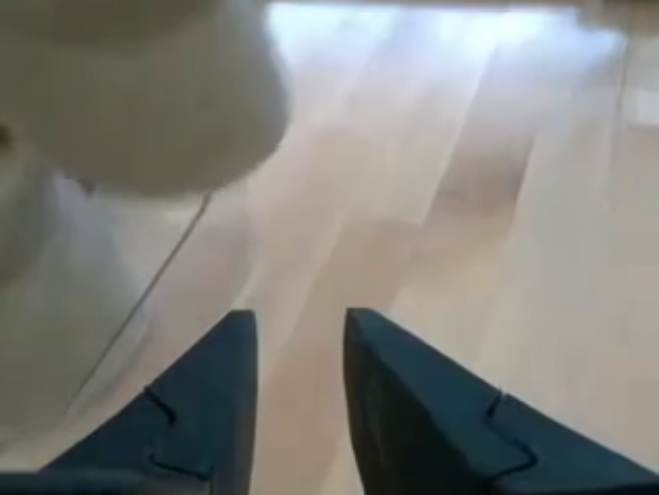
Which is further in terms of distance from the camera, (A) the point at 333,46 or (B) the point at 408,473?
(A) the point at 333,46

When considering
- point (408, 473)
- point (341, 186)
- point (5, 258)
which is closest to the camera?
point (408, 473)

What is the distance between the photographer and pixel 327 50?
581 mm

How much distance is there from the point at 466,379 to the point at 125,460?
41mm

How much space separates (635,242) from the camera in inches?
15.58

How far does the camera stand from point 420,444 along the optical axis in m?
0.073

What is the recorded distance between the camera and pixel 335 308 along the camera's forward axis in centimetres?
38.4

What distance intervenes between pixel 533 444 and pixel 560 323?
1.018 feet

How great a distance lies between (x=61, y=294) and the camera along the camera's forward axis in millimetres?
347

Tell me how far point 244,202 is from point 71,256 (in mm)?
136

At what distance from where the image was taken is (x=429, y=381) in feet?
0.267

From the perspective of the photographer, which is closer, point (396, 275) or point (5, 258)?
point (5, 258)

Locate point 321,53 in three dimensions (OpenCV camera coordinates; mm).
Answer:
(-9, -168, 582)

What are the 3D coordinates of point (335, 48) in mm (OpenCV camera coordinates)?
(4, -172, 582)

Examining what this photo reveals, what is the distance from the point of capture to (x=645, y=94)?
1.602ft

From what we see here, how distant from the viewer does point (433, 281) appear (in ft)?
1.282

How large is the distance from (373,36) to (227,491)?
56.2cm

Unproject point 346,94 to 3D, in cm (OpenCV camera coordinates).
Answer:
(1.1, -12.0, 53.1)

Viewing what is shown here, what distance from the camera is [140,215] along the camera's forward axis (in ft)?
1.500

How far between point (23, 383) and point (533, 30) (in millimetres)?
464

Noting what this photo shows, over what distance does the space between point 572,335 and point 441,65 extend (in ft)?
0.875

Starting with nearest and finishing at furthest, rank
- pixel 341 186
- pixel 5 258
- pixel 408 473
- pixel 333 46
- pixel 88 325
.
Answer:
1. pixel 408 473
2. pixel 5 258
3. pixel 88 325
4. pixel 341 186
5. pixel 333 46

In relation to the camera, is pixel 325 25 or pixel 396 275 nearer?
pixel 396 275
